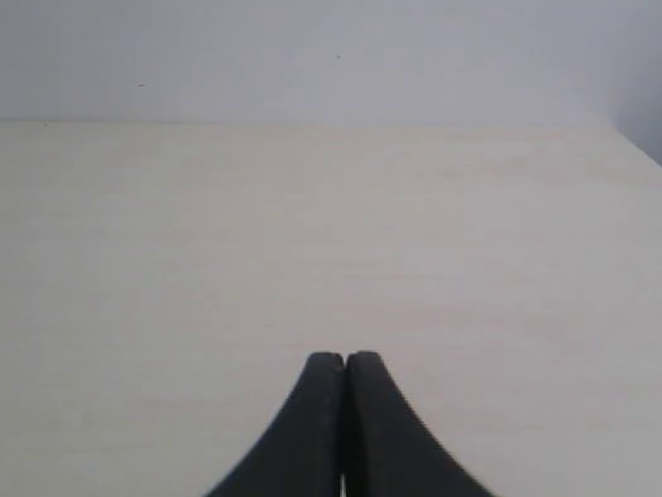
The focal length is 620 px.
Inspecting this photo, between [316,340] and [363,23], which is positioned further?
[363,23]

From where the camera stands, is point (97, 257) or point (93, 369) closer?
point (93, 369)

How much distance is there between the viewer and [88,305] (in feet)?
1.394

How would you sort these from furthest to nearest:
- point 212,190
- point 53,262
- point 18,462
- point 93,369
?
point 212,190 → point 53,262 → point 93,369 → point 18,462

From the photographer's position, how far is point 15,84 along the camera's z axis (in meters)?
0.647

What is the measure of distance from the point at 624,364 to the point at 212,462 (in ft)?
0.857

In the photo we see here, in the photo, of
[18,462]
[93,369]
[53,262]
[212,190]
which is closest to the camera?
[18,462]

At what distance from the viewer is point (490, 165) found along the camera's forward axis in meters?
0.627

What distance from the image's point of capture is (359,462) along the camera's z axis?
0.087 meters

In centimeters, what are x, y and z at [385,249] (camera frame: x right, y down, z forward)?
(4.4, 0.1, 49.3)

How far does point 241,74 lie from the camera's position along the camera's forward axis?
65.7 centimetres

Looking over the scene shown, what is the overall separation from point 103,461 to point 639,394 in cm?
30.7

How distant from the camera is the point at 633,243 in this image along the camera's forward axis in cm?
51.8

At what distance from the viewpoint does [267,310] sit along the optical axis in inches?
16.79

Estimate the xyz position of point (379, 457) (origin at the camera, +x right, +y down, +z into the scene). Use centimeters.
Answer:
(0.6, 2.7, 8.1)

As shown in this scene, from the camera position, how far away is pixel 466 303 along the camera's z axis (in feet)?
1.450

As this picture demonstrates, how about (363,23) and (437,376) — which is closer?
(437,376)

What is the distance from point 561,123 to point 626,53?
98mm

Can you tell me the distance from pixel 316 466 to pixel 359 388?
2.3cm

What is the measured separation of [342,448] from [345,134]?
60.3 centimetres

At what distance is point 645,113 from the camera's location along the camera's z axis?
720 mm

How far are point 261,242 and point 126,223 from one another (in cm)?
11.3

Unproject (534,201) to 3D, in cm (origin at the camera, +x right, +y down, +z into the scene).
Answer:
(18.8, -4.3, 56.9)
